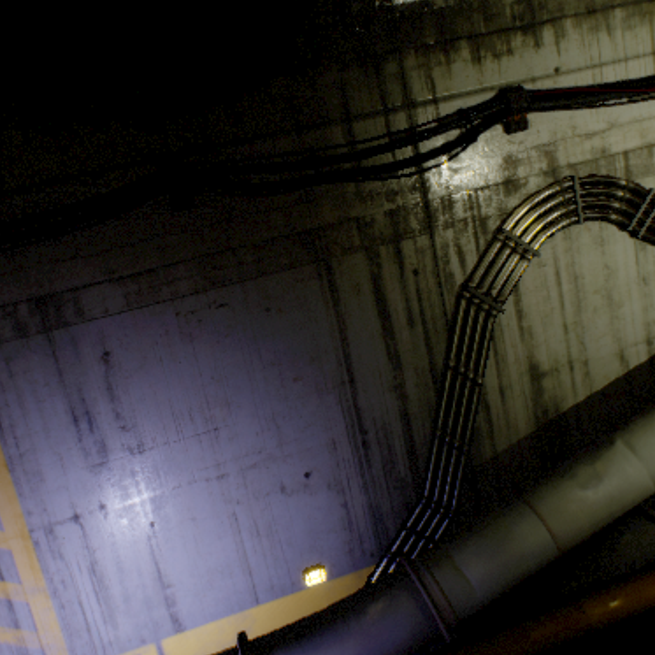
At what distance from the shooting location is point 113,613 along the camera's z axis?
16.6ft

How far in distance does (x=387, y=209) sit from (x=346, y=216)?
370 millimetres

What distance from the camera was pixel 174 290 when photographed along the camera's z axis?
451cm

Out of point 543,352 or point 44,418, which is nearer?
point 44,418

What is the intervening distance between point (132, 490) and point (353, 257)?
108 inches

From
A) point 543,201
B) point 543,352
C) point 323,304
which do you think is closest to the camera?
point 323,304

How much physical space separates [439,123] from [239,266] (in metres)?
2.12

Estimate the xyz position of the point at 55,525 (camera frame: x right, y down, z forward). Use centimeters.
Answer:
(-228, 162, 472)

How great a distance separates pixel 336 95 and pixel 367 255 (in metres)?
1.38

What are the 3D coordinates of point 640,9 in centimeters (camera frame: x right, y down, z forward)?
(282, -291, 506)

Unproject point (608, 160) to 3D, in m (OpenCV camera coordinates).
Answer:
(2.59, -1.59, 5.34)

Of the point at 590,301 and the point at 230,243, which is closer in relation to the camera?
the point at 230,243

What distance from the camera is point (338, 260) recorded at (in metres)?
4.84

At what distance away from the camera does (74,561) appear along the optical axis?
484 cm

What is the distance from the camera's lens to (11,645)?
4.87 meters

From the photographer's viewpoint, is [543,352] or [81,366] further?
[543,352]

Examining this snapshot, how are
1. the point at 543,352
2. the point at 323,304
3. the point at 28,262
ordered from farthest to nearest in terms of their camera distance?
1. the point at 543,352
2. the point at 323,304
3. the point at 28,262

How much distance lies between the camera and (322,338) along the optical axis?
4.97m

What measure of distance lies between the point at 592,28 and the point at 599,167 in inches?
48.8

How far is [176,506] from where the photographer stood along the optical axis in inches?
196

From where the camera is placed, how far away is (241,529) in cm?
520

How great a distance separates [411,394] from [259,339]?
1.53 metres

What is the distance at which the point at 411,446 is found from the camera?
549 cm
